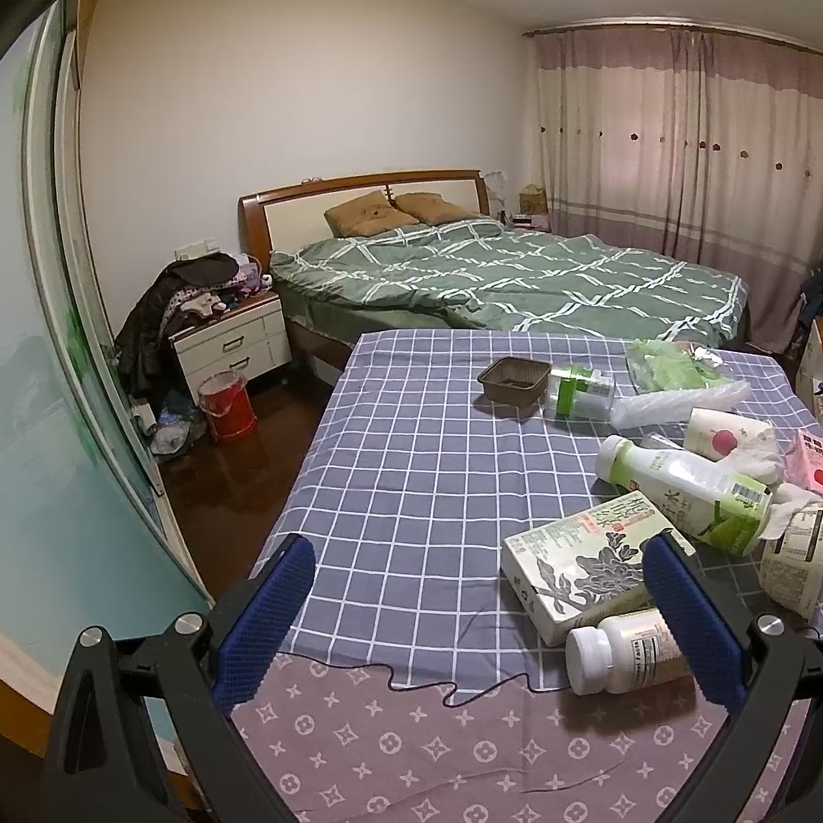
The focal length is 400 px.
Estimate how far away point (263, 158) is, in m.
1.620
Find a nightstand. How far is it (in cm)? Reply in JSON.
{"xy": [233, 346], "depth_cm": 162.6}
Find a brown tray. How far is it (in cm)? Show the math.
Pixel: (513, 380)
Edge pixels: (480, 373), (545, 388)
Size in the image = √((545 − 480)² + (388 − 373)²) = 67 px
True size ≈ 7.6 cm
Depth = focal length × true size / size in the image = 400 × 7.6 / 67 = 45.4 cm
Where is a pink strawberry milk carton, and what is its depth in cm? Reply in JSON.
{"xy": [814, 466], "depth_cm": 28.1}
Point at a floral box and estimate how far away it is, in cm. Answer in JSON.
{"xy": [580, 568], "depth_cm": 23.1}
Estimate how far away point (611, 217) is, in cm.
279.2
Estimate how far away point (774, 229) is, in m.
1.951
